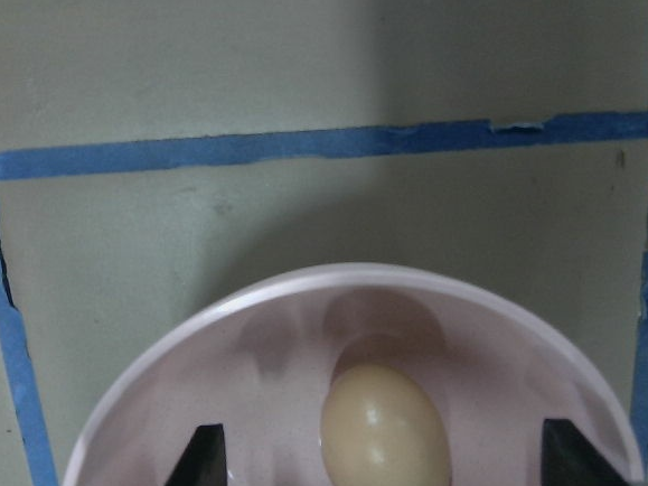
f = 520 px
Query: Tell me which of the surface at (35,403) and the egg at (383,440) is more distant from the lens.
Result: the surface at (35,403)
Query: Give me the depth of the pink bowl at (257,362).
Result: 18.2 cm
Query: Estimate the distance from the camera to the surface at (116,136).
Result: 17.7 cm
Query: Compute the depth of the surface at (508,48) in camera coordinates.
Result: 17.3 cm
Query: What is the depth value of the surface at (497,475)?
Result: 19.1 cm
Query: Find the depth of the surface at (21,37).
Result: 16.9 cm
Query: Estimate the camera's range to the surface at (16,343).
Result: 19.2 cm
